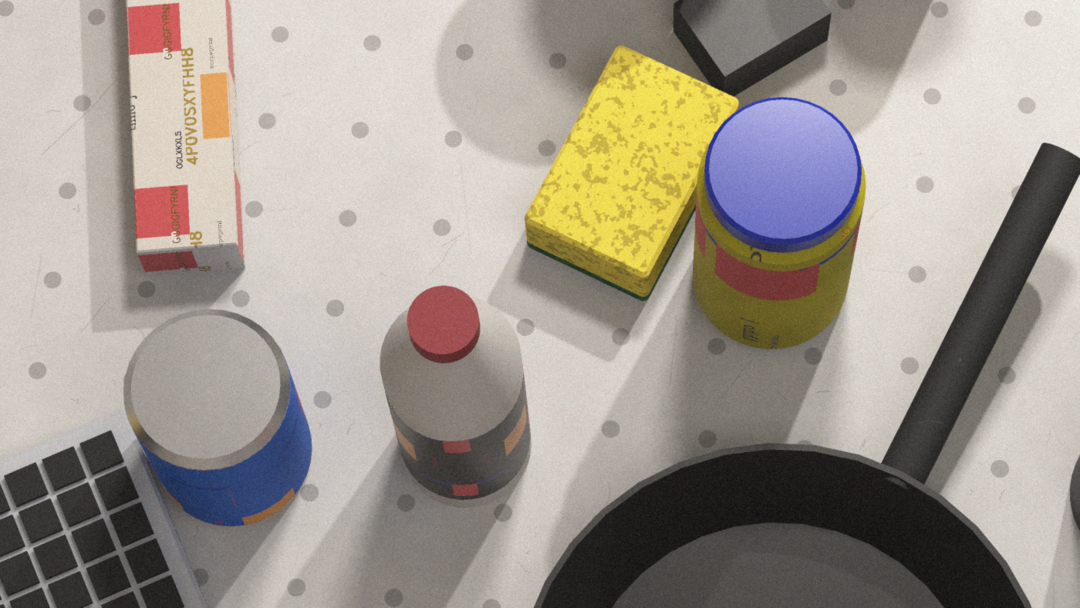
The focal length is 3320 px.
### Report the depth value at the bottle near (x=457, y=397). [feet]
about 4.6 ft

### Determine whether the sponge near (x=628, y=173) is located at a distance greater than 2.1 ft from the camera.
yes

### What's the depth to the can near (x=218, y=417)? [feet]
about 4.8 ft

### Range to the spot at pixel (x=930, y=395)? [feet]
about 5.0 ft

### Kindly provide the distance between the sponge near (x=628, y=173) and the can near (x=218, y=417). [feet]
about 0.8 ft

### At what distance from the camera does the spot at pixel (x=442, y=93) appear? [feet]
about 5.3 ft

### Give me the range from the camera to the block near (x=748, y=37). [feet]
about 5.2 ft

